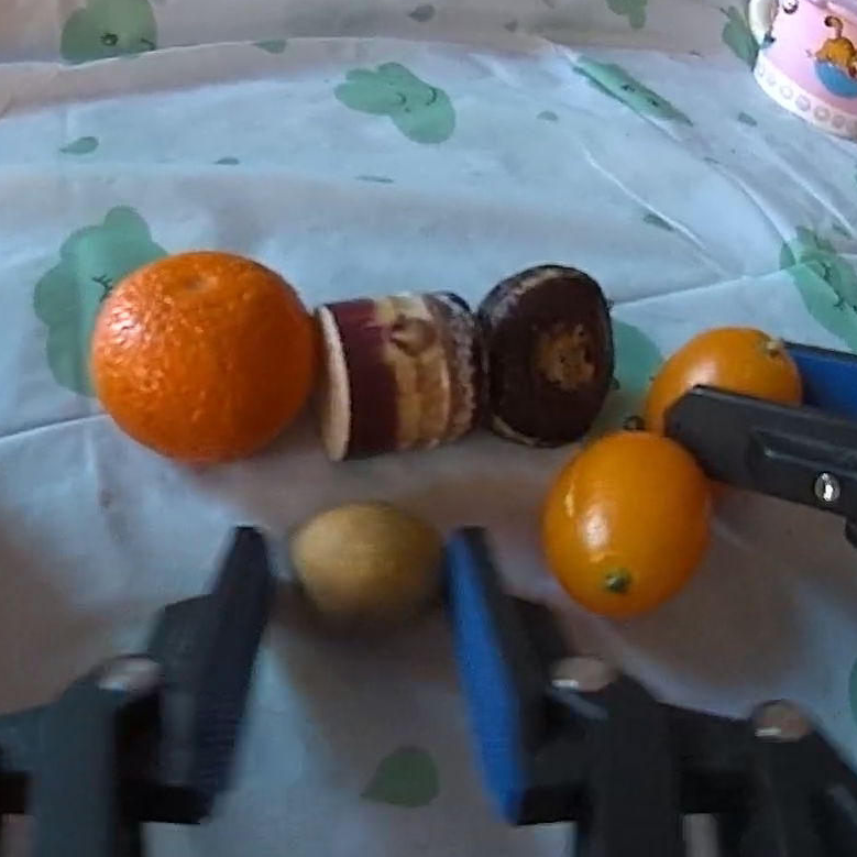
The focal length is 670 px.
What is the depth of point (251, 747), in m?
0.104
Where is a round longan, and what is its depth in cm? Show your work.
Position in the image: (366, 567)
Edges: (290, 570), (444, 562)
Size in pixels = √((444 − 290)² + (570 − 562)²) = 154 px
True size ≈ 2.6 cm
Distance from the camera = focal length × true size ÷ size in pixels = 670 × 2.6 ÷ 154 = 11.3 cm
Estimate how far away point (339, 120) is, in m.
0.238
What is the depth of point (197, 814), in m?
0.065
